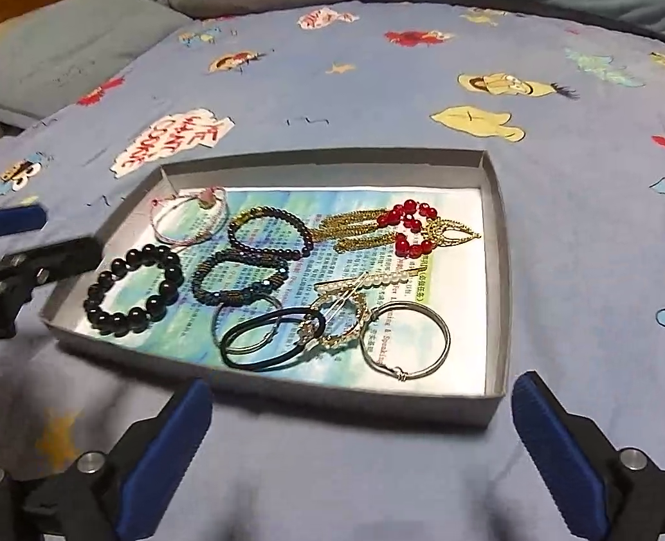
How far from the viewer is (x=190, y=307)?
0.251m

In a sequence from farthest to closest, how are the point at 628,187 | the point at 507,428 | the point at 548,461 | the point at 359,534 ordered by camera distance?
1. the point at 628,187
2. the point at 507,428
3. the point at 359,534
4. the point at 548,461

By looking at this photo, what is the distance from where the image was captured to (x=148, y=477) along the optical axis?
0.073 m

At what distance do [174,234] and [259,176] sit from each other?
3.43 inches

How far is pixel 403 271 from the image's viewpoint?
24.0 cm

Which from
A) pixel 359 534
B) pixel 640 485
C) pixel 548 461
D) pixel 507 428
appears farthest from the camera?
pixel 507 428

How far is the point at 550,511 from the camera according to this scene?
12.6 cm

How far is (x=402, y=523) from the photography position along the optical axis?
0.456ft

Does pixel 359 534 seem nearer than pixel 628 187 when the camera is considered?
Yes

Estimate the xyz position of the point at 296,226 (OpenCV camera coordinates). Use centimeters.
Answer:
(-2.7, -3.3, 29.0)

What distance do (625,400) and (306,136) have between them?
1.175ft

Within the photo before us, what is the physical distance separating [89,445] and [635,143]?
0.540m

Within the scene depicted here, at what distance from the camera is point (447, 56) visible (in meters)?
0.538

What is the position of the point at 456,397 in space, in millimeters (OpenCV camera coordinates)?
(48, 50, 144)

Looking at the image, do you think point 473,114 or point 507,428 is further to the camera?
point 473,114

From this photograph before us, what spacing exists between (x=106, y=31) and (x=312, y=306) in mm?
1107

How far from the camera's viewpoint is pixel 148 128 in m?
0.491

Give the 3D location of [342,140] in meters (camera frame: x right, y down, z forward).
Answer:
(0.009, -0.126, 0.372)

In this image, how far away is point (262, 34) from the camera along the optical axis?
0.769 metres

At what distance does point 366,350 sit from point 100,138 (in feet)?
1.744

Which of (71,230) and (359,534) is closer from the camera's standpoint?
(359,534)

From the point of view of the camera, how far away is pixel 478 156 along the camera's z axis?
266 millimetres

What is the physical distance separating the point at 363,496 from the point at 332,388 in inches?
2.01
